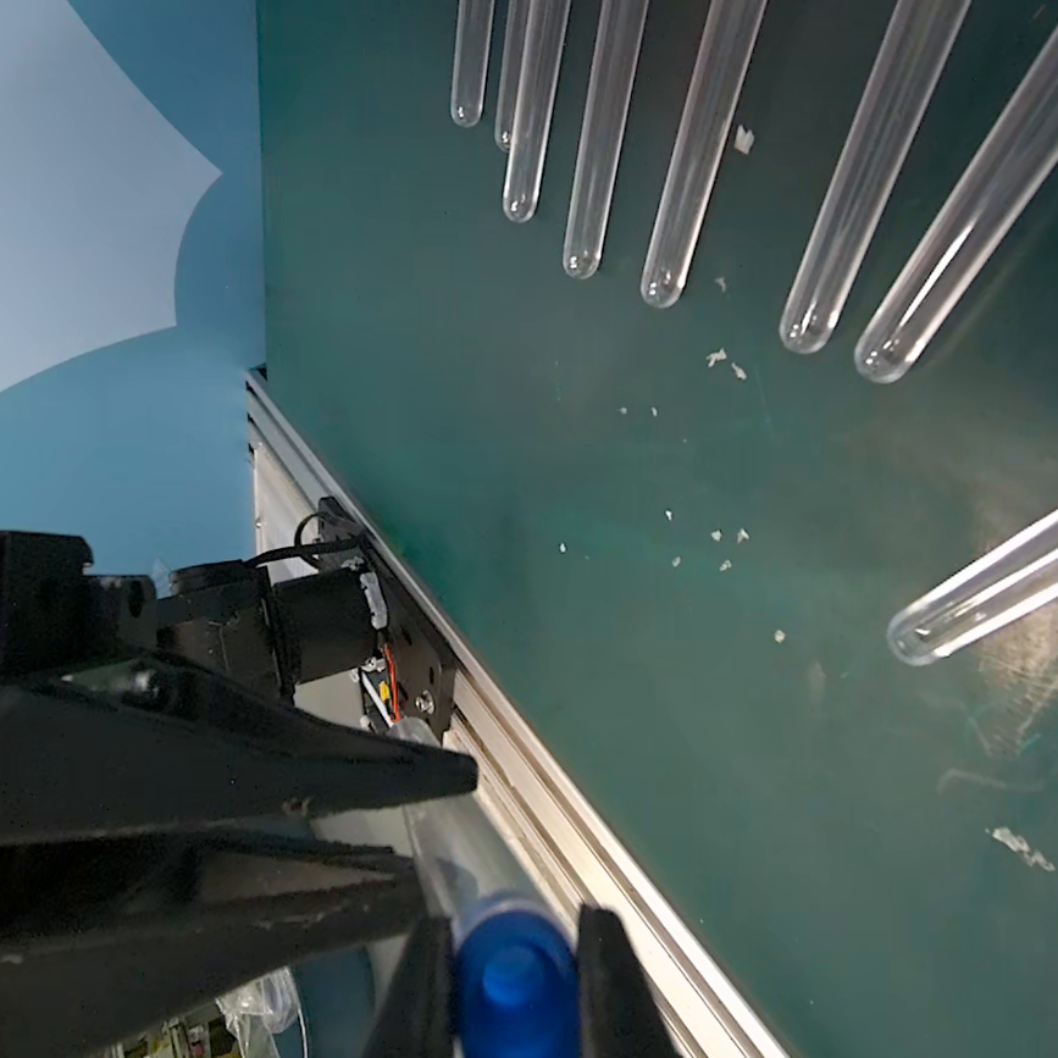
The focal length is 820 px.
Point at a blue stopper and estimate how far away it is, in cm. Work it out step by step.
Pixel: (518, 975)
Endpoints: (455, 1017), (578, 1012)
Apparent size = sqrt((578 - 455)**2 + (1017 - 1012)**2) = 123 px
Physical size ~ 1.3 cm
Distance = focal length * physical size / apparent size = 820 * 1.3 / 123 = 8.7 cm
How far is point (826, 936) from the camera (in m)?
0.256
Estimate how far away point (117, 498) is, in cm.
73.2
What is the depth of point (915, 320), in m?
0.205
